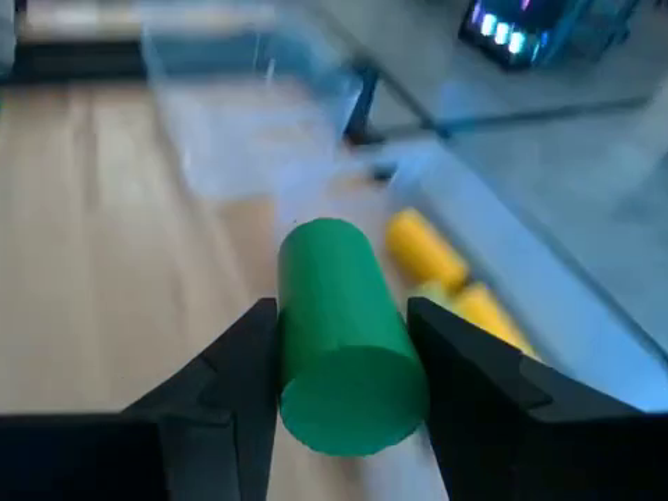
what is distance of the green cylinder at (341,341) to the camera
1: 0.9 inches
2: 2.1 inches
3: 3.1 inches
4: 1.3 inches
3: 3.1 inches
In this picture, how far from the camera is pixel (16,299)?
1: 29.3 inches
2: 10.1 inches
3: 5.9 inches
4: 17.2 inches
2: 10.1 inches
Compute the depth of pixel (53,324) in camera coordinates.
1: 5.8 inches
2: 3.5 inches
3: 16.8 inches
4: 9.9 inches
4: 9.9 inches
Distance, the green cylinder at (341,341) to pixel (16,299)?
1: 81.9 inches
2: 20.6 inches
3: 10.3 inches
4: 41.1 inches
3: 10.3 inches
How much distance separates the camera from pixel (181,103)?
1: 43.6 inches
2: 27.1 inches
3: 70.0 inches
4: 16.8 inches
4: 16.8 inches
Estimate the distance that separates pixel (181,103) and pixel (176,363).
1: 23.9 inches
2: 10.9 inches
2: 10.9 inches
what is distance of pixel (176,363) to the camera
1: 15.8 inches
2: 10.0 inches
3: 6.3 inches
2: 10.0 inches
